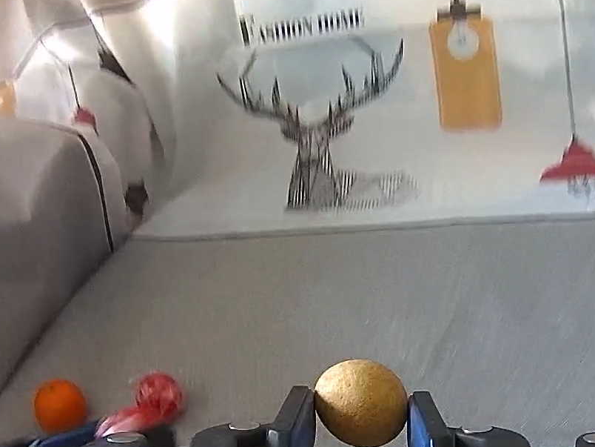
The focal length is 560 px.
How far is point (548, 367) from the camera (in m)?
0.322
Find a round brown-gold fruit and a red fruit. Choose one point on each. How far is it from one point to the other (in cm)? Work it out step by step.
Round brown-gold fruit: pixel (360, 402), depth ≈ 12.8 cm
Red fruit: pixel (158, 394), depth ≈ 32.9 cm
Offset across the image ≈ 13.5 cm
Depth offset = 32.9 - 12.8 = 20.1 cm
Straight-line distance = sqrt(offset across the image^2 + depth offset^2) = sqrt(13.5^2 + 20.1^2) = 24.2 cm
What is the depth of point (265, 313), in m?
0.410
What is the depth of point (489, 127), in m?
0.514
